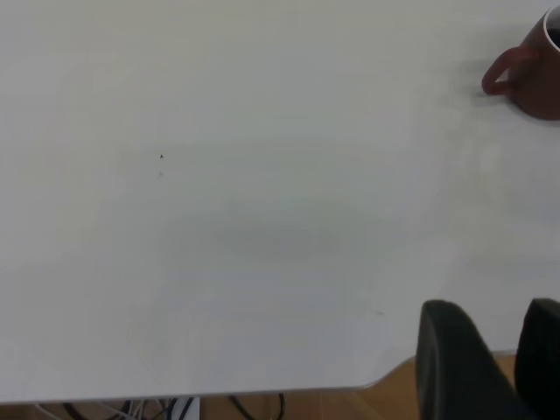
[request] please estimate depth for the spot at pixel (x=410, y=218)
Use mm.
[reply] The depth of the spot at pixel (x=410, y=218) is 515mm.
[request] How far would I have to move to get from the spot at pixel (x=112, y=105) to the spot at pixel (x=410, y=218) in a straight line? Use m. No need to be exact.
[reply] The segment joining the spot at pixel (x=112, y=105) and the spot at pixel (x=410, y=218) has a length of 0.33m.
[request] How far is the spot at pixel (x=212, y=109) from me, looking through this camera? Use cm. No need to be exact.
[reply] In this image, the depth of the spot at pixel (x=212, y=109) is roughly 57cm.
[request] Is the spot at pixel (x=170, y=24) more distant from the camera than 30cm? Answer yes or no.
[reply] Yes
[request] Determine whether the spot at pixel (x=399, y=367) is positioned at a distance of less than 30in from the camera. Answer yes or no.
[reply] Yes
